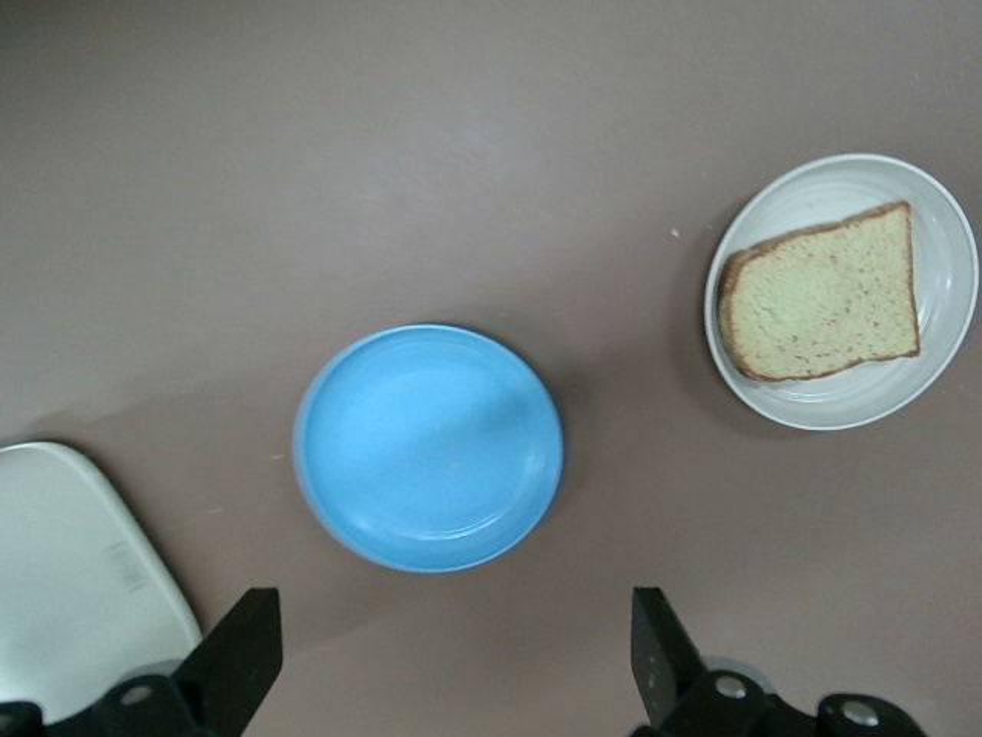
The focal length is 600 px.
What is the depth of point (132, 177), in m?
0.422
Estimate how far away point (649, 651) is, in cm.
13.0
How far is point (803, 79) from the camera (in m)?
0.415
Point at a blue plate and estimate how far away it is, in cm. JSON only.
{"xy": [427, 436], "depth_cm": 46.5}
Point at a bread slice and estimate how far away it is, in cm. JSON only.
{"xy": [817, 300], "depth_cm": 43.5}
